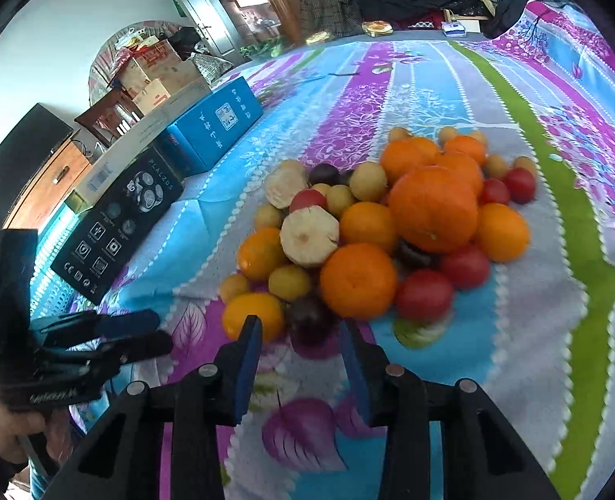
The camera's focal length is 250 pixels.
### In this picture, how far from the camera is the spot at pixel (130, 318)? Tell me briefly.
About 0.161m.

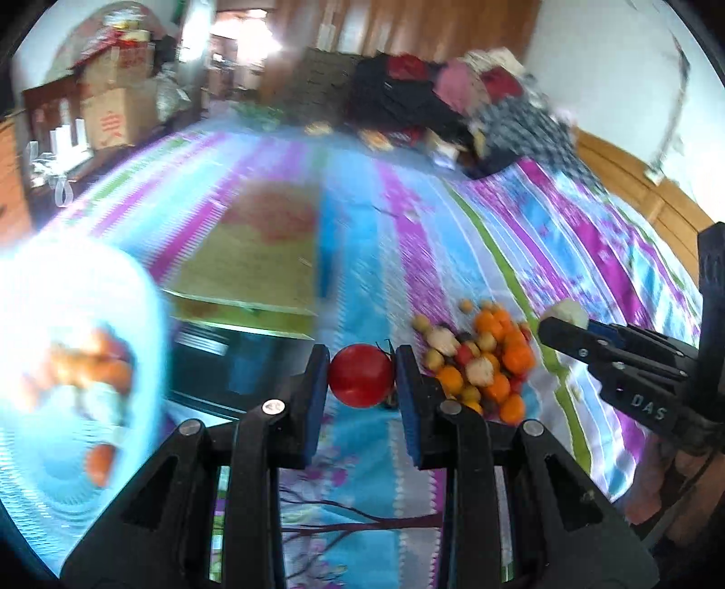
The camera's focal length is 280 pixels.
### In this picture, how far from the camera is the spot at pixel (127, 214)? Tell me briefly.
About 0.386m.

